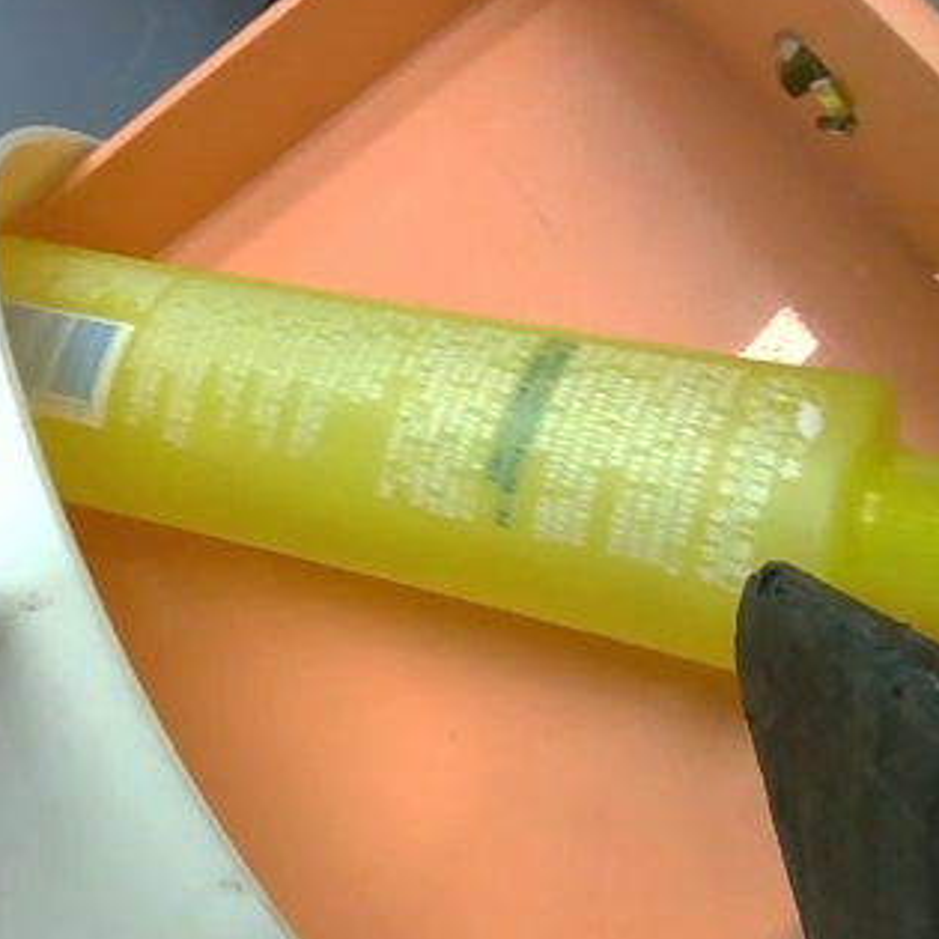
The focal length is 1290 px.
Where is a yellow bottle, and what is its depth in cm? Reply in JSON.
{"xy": [558, 475], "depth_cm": 17.2}
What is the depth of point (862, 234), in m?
0.194
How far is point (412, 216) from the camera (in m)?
0.245
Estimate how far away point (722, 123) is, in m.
0.213
